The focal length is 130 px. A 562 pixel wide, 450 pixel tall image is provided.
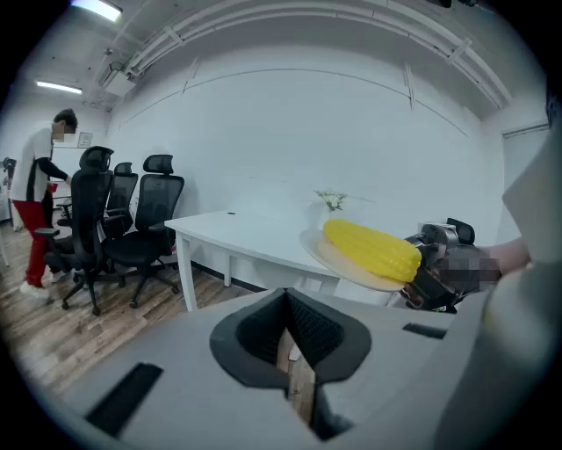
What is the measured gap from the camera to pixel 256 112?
978 millimetres

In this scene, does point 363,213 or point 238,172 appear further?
point 238,172

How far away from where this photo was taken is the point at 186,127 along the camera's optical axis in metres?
1.12

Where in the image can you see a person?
[39,203]

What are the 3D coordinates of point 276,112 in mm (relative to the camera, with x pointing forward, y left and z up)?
(953, 58, 971)

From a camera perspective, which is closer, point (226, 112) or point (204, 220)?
point (204, 220)

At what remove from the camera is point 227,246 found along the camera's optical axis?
521 millimetres

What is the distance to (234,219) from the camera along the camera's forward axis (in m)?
0.90

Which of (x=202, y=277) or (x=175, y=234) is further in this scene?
(x=202, y=277)

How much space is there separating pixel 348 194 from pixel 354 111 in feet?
2.41

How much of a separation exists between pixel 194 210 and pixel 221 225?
825mm

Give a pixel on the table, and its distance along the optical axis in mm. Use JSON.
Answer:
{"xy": [247, 231], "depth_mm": 710}

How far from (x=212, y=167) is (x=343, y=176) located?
119.9 centimetres

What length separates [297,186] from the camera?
1.04 m

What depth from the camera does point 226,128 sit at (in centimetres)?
105.3

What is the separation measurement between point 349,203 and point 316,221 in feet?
0.98

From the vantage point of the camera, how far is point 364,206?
0.97 metres

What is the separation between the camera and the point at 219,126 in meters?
1.06

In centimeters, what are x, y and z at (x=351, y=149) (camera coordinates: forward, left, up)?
(90.6, -54.7, 59.5)
